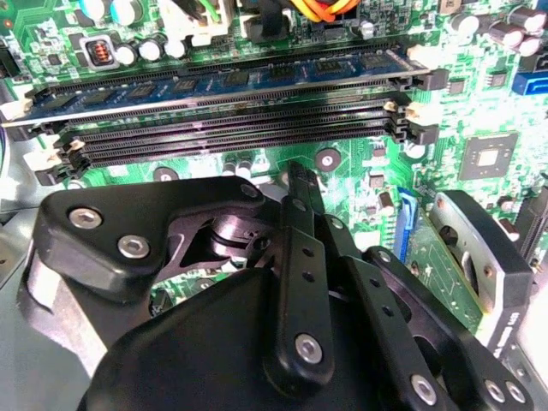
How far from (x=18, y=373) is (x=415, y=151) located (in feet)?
0.626

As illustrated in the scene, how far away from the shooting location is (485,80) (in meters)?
0.133

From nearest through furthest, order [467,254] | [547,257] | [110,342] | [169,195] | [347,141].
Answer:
1. [110,342]
2. [169,195]
3. [467,254]
4. [347,141]
5. [547,257]

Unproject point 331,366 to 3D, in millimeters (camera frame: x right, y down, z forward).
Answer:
(11, 30, 63)

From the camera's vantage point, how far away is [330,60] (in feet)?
0.376

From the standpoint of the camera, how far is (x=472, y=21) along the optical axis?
4.49 inches

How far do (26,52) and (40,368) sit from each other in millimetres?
131

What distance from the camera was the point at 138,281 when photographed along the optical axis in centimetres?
6.7

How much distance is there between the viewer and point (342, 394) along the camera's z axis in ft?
0.214

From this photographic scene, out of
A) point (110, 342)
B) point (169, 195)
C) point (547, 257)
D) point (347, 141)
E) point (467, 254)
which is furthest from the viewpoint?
point (547, 257)

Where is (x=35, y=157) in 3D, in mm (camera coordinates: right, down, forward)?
(-94, -18, 132)

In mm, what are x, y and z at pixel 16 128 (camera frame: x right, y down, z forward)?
(-95, -28, 123)

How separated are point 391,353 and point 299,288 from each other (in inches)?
0.93

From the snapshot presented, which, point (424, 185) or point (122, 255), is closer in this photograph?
point (122, 255)

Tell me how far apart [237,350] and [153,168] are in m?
0.114

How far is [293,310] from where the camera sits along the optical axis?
0.071 metres

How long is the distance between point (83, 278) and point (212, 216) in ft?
0.128

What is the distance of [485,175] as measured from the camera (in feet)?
0.519

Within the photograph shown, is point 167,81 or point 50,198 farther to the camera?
point 167,81

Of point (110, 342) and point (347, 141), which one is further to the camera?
point (347, 141)

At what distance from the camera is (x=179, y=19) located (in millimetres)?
98

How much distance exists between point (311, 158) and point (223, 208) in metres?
0.067

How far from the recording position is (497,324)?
110mm
